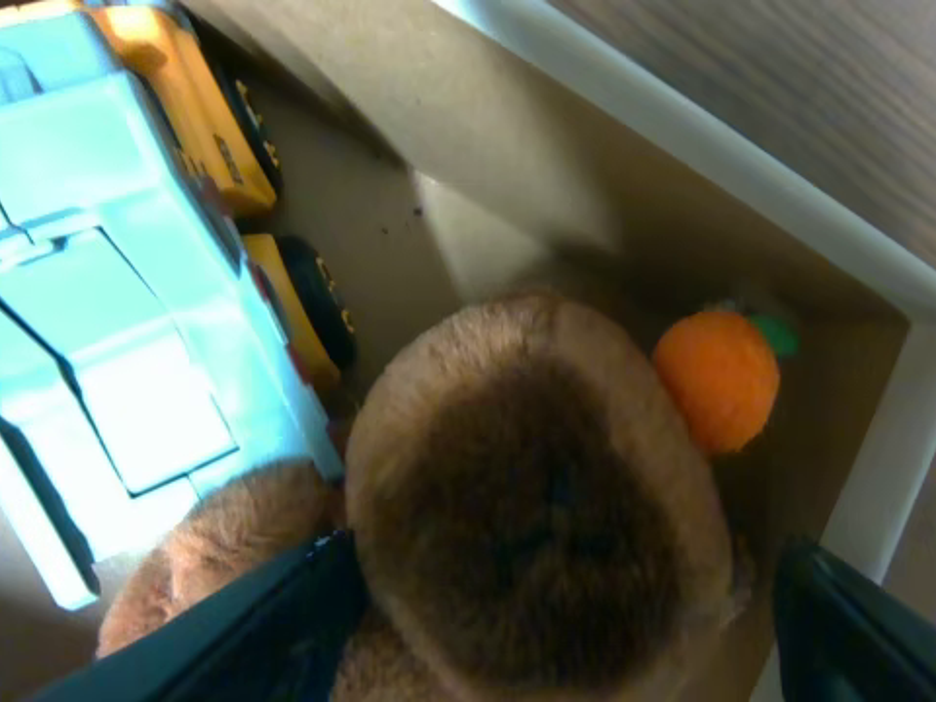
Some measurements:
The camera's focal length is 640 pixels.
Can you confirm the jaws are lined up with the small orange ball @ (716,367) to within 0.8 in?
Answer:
No
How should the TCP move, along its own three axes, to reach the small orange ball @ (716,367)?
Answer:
Right 1.0 in, then up 1.0 in, then forward 0.8 in
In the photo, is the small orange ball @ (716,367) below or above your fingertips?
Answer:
Above
